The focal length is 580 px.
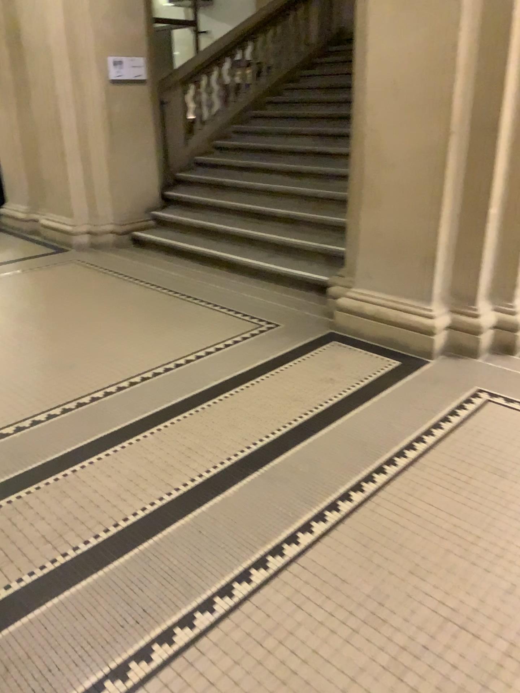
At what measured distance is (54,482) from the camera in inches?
93.0

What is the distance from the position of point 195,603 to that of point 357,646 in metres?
0.50

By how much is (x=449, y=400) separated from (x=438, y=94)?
63.4 inches

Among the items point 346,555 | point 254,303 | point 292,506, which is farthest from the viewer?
point 254,303

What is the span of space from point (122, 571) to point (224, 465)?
67cm

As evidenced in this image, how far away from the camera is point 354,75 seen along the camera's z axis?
329cm

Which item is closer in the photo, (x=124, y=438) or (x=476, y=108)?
(x=124, y=438)

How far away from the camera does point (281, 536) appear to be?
6.71 ft

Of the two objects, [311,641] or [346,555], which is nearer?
[311,641]

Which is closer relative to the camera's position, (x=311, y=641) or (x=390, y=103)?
(x=311, y=641)

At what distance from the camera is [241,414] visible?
286cm

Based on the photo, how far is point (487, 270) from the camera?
3301 mm

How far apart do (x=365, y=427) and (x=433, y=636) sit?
1.14 m

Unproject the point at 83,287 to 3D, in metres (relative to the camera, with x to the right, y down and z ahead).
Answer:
(-1.46, -0.43, 4.82)

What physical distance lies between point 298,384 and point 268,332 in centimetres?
78

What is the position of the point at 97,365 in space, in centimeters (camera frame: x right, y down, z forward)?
(-95, 16, 340)

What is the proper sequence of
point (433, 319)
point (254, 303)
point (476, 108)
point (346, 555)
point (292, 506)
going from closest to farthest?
point (346, 555)
point (292, 506)
point (476, 108)
point (433, 319)
point (254, 303)

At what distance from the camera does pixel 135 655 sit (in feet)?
5.29

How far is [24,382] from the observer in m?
3.22

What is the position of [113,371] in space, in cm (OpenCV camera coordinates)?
(-84, 18, 332)

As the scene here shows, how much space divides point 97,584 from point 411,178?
2598mm

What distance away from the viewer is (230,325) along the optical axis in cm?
399

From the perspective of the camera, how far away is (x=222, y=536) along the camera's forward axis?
204 cm
